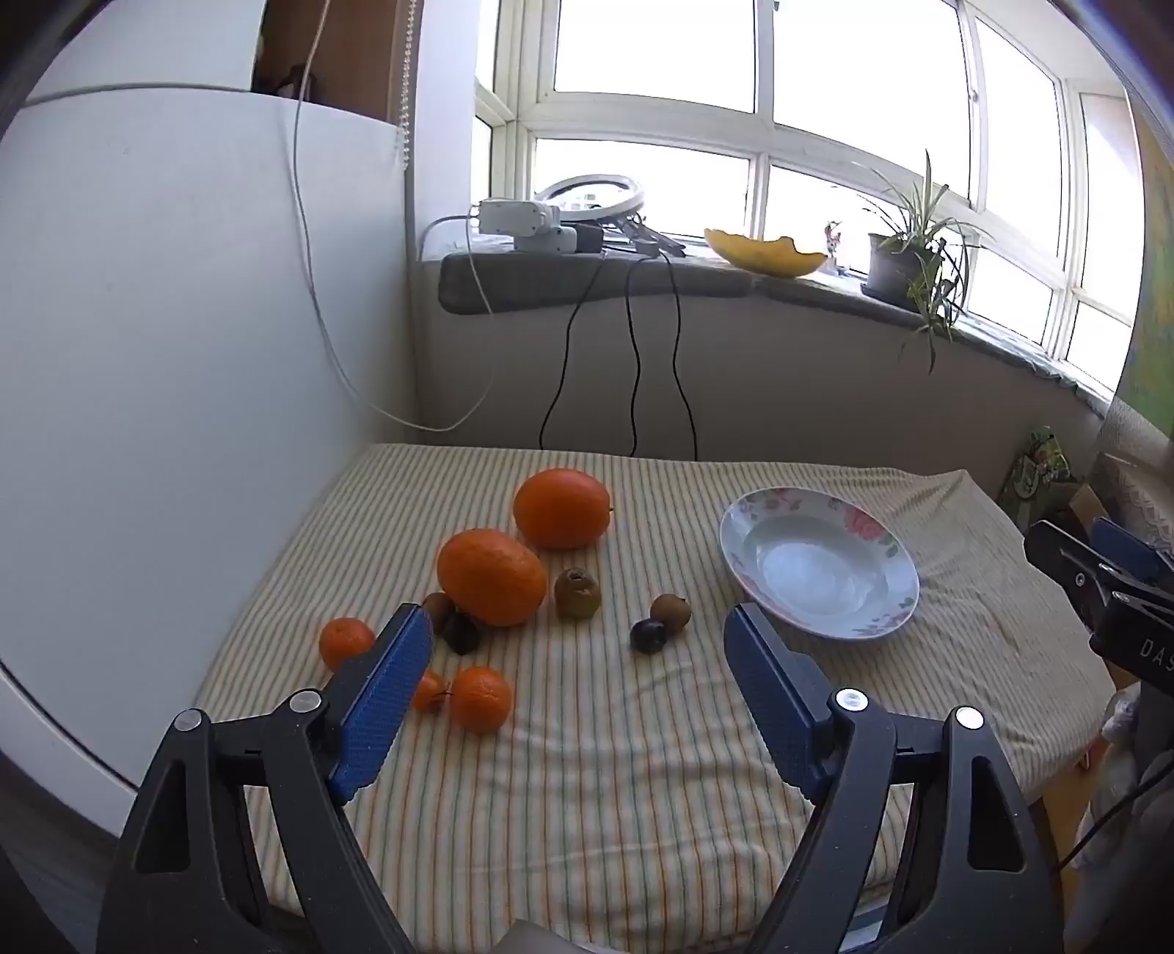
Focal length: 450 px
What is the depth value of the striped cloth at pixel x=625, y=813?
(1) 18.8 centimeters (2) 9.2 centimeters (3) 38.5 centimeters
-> 1
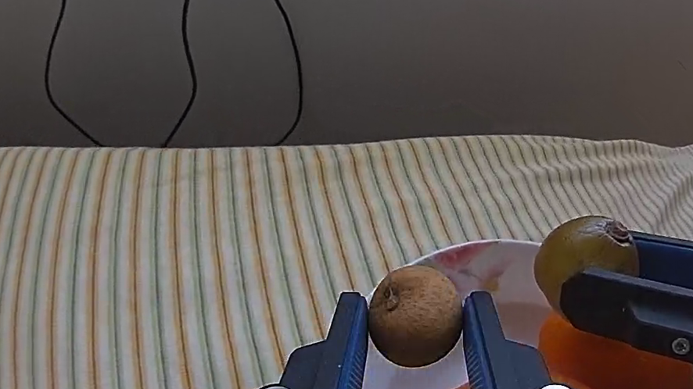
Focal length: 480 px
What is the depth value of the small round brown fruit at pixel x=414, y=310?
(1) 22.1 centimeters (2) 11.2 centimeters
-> 2
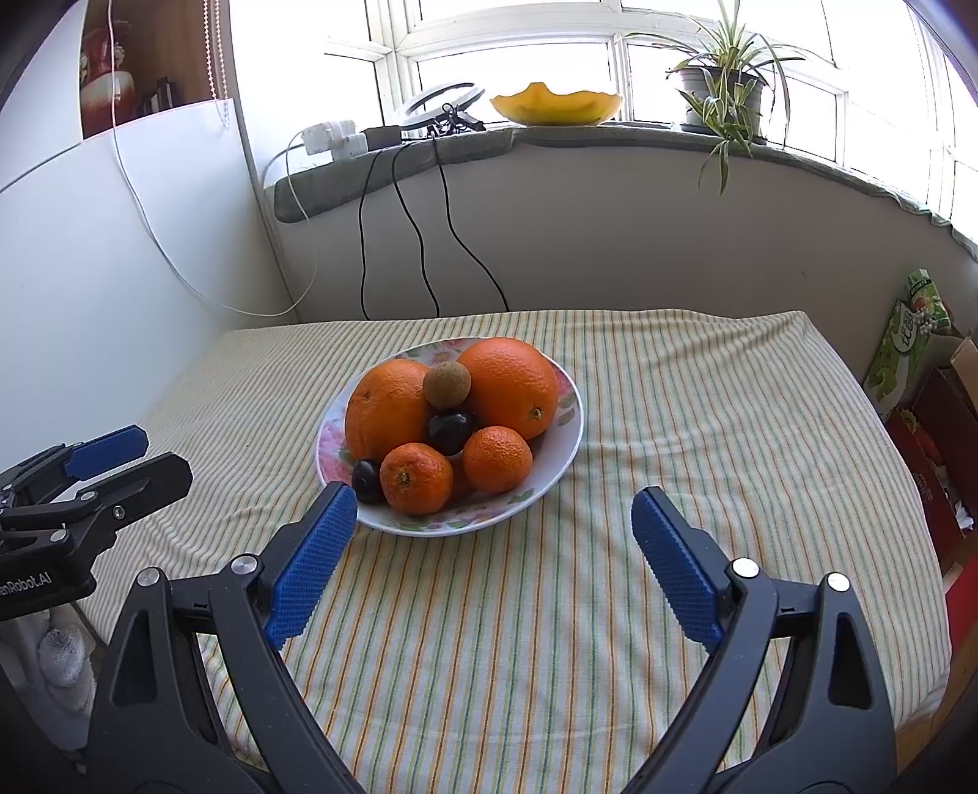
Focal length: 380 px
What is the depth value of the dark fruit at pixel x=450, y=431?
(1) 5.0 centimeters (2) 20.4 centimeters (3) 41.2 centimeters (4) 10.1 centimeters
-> 2
